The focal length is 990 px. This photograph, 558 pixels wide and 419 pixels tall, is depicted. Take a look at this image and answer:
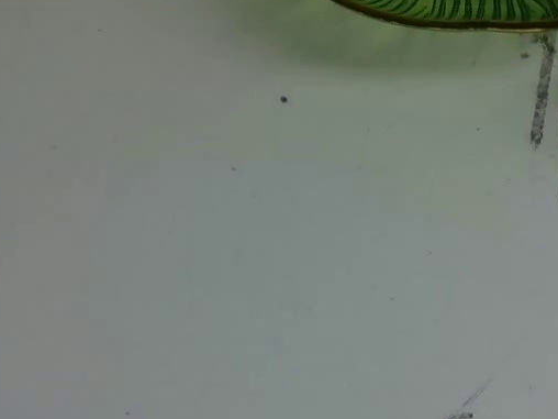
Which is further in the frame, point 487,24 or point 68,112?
point 68,112

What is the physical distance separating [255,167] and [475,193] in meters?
0.090

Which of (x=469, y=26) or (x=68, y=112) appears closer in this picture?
(x=469, y=26)

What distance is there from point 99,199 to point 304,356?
115mm

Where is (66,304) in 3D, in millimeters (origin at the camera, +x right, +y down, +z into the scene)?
(-86, 39, 423)

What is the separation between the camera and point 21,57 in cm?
45.6

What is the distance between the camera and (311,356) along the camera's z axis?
369 mm

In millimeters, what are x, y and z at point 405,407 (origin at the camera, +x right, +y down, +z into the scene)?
(45, 70, 349)

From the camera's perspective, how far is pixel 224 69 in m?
0.410

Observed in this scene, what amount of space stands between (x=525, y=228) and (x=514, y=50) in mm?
66

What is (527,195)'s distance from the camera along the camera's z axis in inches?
13.57

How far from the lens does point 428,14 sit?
0.349m

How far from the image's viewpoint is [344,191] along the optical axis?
37.7 cm

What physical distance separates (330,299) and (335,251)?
0.018 metres

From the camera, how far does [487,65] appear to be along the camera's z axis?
362mm

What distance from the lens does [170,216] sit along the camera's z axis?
408mm

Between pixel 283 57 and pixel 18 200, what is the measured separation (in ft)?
0.435

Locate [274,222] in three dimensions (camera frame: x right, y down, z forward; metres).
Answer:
(-0.002, 0.005, 0.387)

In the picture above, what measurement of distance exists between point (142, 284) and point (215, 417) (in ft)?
0.208

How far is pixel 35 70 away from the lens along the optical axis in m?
0.451
